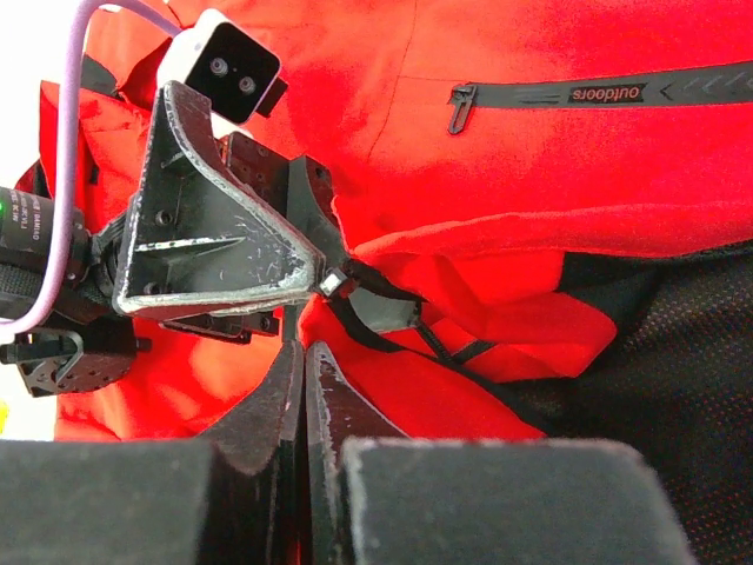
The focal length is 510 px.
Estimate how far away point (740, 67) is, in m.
0.21
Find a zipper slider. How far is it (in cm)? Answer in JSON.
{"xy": [464, 93], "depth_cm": 28.4}
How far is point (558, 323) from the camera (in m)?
0.22
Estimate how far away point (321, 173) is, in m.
0.27
